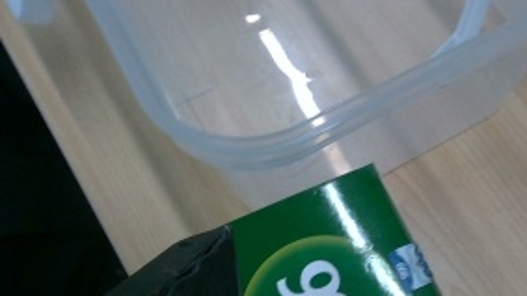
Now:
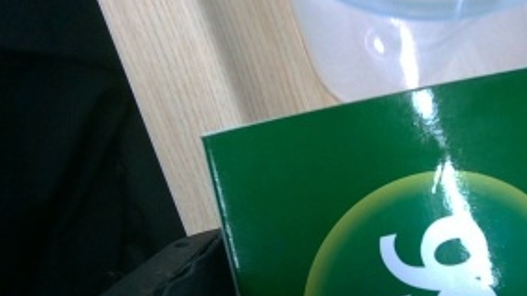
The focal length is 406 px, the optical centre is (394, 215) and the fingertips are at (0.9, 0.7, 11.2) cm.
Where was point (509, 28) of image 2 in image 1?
[363, 145]
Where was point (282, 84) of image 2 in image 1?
[219, 214]
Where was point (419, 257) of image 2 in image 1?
[300, 287]
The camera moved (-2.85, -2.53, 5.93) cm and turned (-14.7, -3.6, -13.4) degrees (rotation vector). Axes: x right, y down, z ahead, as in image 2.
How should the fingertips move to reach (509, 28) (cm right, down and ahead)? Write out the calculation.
In image 1: (363, 145)
Lens distortion: small
Without the rotation = (363, 145) rotated by (14.7, 3.6, 13.4) degrees = (418, 28)
Parallax in x = 418 − 509 = -91 px
Pixels from centre = 418 − 394 = 24 px
Depth = (focal length × move right − pixels from centre × move ahead) ÷ parallax = (406 × (-2.85) − 24 × 5.93) ÷ (-91) = (-1157.1 − 142.32) ÷ (-91) = -1299.42 ÷ (-91) = 14.3 cm
Right of the camera = (x − centre x) × depth ÷ focal length = (509 − 394) × 14.3 ÷ 406 = 4.1 cm
Down from the camera = (y − centre y) × depth ÷ focal length = (28 − 215) × 14.3 ÷ 406 = -6.6 cm
From the fingertips = (right, down, depth) − fingertips = (4.1, -6.6, 14.3) − (0.9, 0.7, 11.2) = (3.2, -7.3, 3.1) cm
Is that point where the fingertips would close? no
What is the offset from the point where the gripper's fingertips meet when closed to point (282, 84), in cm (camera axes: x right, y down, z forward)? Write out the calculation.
In image 1: (219, 214)
Lens distortion: small
Without the rotation = (219, 214) rotated by (14.7, 3.6, 13.4) degrees = (258, 70)
Parallax in x = 258 − 282 = -24 px
Pixels from centre = 258 − 394 = -136 px
Depth = (focal length × move right − pixels from centre × move ahead) ÷ parallax = (406 × (-2.85) − (-136) × 5.93) ÷ (-24) = (-1157.1 − (-806.48)) ÷ (-24) = -350.62 ÷ (-24) = 14.6 cm
Right of the camera = (x − centre x) × depth ÷ focal length = (282 − 394) × 14.6 ÷ 406 = -4.0 cm
Down from the camera = (y − centre y) × depth ÷ focal length = (84 − 215) × 14.6 ÷ 406 = -4.7 cm
From the fingertips = (right, down, depth) − fingertips = (-4.0, -4.7, 14.6) − (0.9, 0.7, 11.2) = (-4.9, -5.4, 3.4) cm
Is that point where the fingertips would close? no
